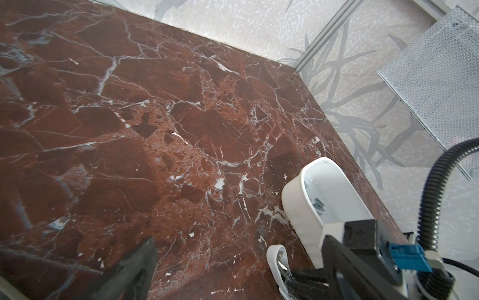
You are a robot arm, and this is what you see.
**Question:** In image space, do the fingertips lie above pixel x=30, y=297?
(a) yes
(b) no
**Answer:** (a)

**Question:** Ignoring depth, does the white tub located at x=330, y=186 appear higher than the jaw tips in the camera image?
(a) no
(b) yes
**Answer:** (b)

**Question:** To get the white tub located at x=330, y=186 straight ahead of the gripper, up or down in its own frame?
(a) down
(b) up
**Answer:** (a)

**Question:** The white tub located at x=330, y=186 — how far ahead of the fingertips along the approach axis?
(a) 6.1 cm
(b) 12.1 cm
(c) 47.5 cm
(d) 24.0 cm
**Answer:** (d)

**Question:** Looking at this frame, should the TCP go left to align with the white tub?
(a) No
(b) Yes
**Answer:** (a)

